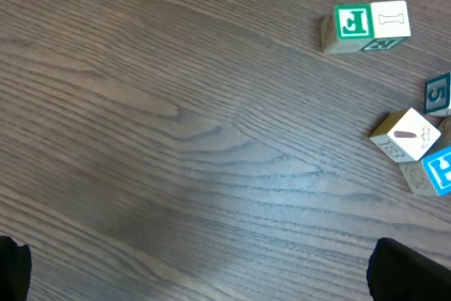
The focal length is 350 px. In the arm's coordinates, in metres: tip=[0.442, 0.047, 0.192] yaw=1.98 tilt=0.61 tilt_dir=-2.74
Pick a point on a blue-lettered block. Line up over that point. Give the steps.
Blue-lettered block: at (446, 168)
Where the gripper would land: (182, 212)
Offset right in the picture ≈ 0.201 m
Offset up in the picture ≈ 0.036 m
Picture right, in the arm's axes = (cos(yaw), sin(yaw)) = (cos(1.98), sin(1.98)) = (-0.398, 0.917)
Picture up, in the arm's axes = (-sin(yaw), cos(yaw)) = (-0.917, -0.398)
Move = offset right * picture right + offset up * picture up = 0.201 * (-0.398, 0.917) + 0.036 * (-0.917, -0.398) = (-0.113, 0.170) m
Target = tip + move = (0.442, 0.047) + (-0.113, 0.170) = (0.329, 0.217) m
Distance to move = sqrt((-0.113)^2 + 0.170^2) = 0.204 m
Lined up to begin with (within 0.02 m)? 0.204 >= 0.02, so no
